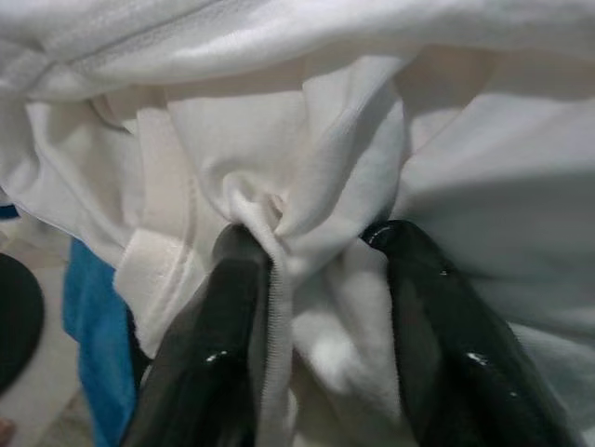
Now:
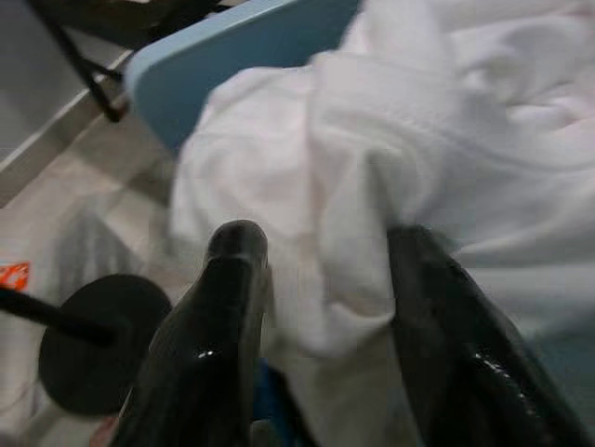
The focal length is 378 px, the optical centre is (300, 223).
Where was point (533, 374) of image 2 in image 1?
on the gripper
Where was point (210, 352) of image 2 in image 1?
on the gripper
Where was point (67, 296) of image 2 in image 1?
out of view
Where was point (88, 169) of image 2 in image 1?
out of view
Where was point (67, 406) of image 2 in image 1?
out of view
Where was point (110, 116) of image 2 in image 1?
out of view
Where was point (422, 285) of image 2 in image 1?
on the gripper
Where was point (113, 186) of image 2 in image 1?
out of view
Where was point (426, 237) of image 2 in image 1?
on the gripper
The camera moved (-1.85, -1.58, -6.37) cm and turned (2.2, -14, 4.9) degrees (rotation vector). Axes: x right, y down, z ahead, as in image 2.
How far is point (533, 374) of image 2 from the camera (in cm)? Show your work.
In image 1: it moves with the camera, so can't triangulate
Depth ≈ 5.7 cm
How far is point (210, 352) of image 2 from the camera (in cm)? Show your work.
In image 1: it moves with the camera, so can't triangulate
Depth ≈ 5.7 cm
